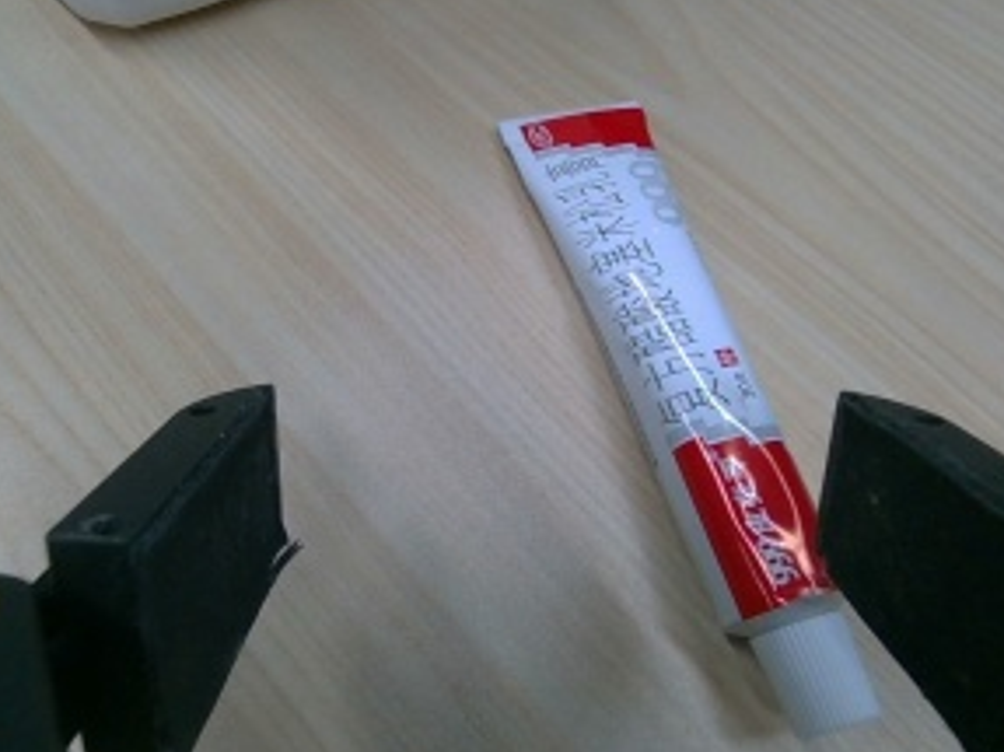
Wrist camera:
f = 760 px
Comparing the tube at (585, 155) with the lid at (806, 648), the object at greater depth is the tube.
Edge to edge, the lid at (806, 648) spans 1.3 cm.
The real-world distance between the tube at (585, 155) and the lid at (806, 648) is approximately 10.6 cm.
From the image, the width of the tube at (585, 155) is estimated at 2.2 cm.
